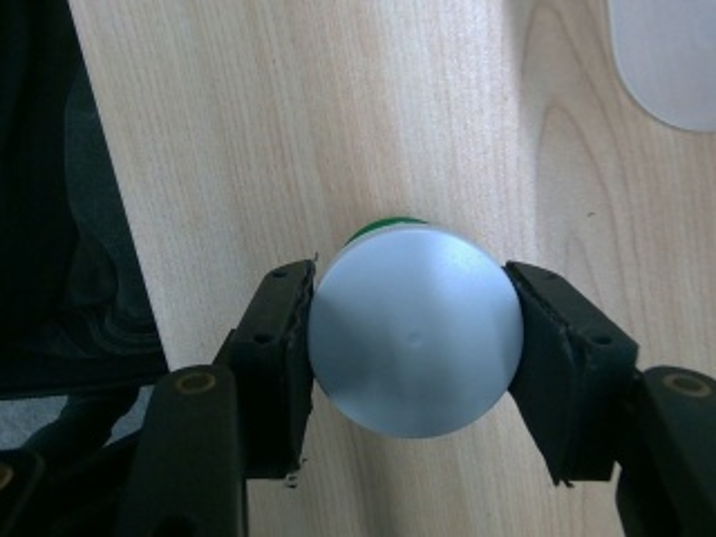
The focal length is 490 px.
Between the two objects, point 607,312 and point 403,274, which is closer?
point 403,274

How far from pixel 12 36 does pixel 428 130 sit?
0.182 metres

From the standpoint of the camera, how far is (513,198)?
0.474 feet

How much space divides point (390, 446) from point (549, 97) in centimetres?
11.9

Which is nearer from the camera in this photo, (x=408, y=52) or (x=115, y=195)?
(x=408, y=52)

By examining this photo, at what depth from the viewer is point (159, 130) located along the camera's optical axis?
148 mm

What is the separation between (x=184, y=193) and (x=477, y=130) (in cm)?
9.1

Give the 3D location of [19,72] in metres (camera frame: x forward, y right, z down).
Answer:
(0.205, -0.142, -0.082)

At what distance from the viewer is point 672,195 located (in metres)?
0.142

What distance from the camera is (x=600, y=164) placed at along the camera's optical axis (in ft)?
0.464

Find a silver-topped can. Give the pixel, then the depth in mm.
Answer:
(412, 336), 86 mm

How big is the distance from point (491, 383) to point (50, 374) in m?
0.328

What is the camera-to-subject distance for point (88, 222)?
0.753 ft

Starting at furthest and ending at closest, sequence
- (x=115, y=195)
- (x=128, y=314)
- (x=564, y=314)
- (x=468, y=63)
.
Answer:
1. (x=128, y=314)
2. (x=115, y=195)
3. (x=468, y=63)
4. (x=564, y=314)

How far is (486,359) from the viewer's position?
86 millimetres

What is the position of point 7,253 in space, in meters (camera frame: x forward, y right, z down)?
(0.228, -0.163, -0.007)

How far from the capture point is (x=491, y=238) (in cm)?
14.7

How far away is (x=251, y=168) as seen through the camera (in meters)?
0.148
